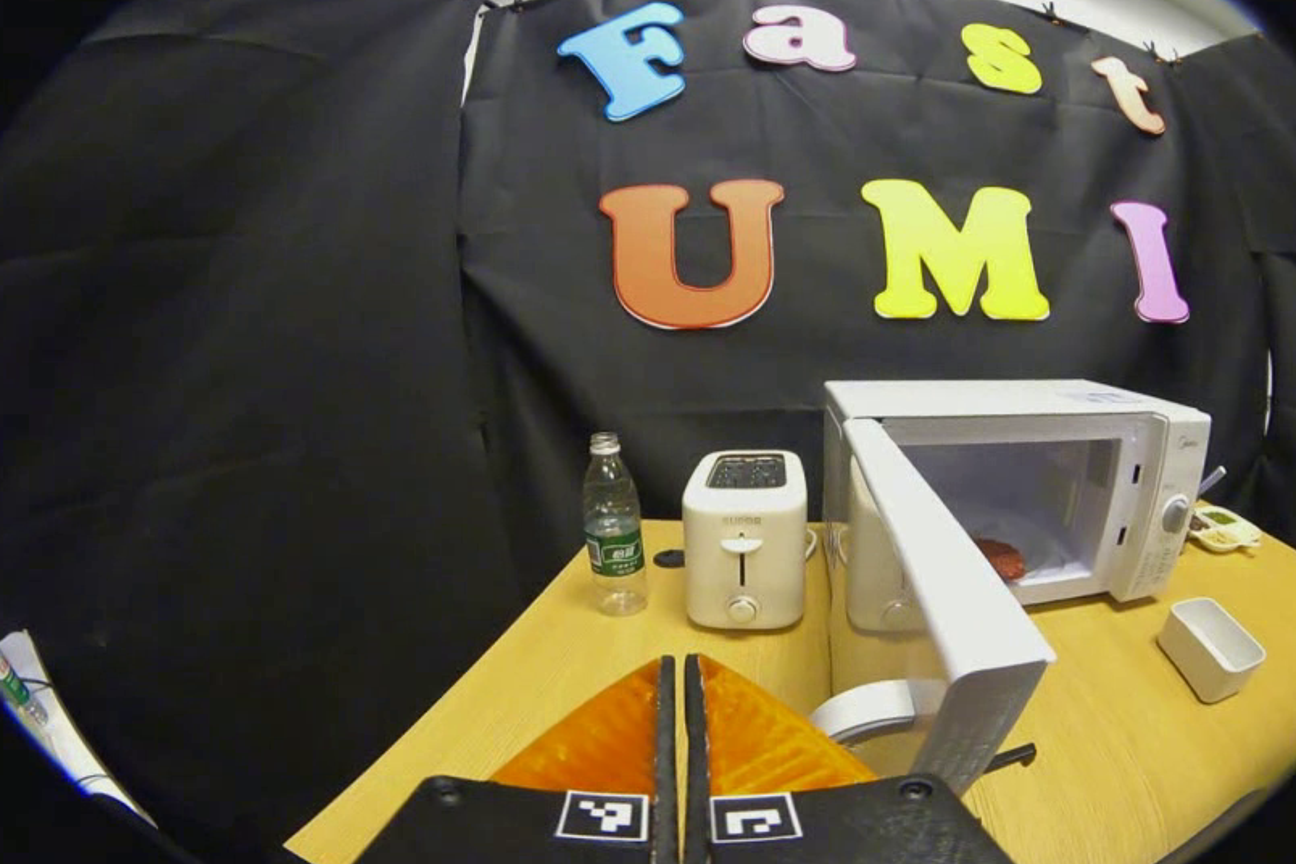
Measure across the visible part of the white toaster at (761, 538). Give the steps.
True span ~ 11.4 cm
Edge pixels: (683, 542), (806, 537)
Apparent span = sqrt((806 - 683)**2 + (542 - 537)**2) = 123 px
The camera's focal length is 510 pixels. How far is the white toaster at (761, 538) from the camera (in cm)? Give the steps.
Distance = focal length * true span / apparent span = 510 * 11.4 / 123 = 47.3 cm
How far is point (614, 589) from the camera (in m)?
0.513
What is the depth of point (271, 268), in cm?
46.9
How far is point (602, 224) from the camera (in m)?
0.793
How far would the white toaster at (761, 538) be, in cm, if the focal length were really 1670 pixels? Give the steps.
Distance = focal length * true span / apparent span = 1670 * 11.4 / 123 = 154.8 cm
